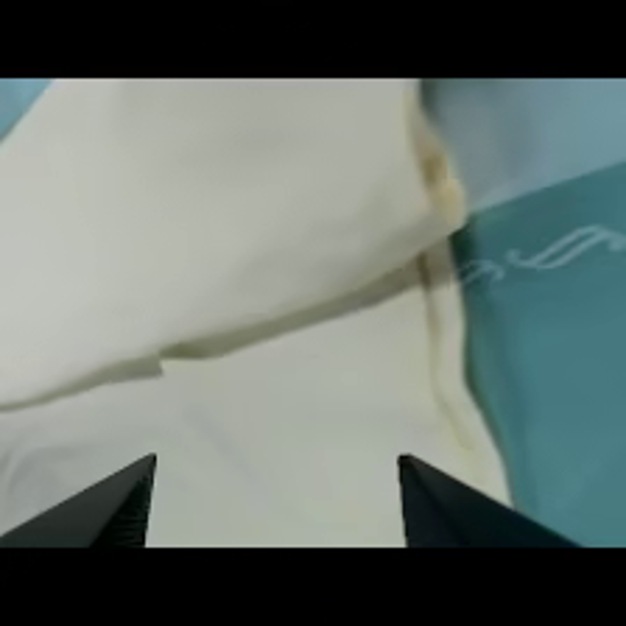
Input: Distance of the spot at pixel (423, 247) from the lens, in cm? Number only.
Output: 23
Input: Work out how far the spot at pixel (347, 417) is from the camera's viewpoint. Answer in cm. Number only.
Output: 27
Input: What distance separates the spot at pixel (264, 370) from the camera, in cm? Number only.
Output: 30
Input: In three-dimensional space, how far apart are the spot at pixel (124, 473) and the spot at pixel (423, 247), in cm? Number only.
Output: 13
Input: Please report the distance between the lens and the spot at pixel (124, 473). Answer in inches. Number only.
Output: 7
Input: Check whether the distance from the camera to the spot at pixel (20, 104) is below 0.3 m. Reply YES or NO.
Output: NO
